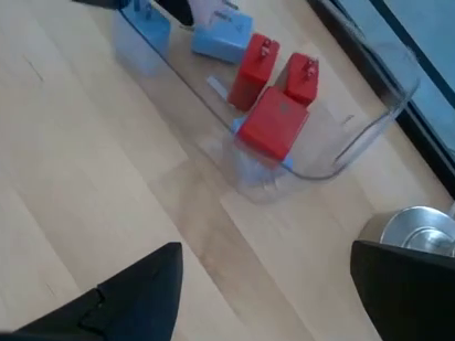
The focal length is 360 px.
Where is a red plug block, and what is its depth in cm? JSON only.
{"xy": [263, 49], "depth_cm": 32.3}
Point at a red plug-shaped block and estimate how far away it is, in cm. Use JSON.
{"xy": [273, 126], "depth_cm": 31.0}
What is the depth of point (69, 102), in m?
0.326
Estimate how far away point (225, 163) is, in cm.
35.2
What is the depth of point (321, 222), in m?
0.365
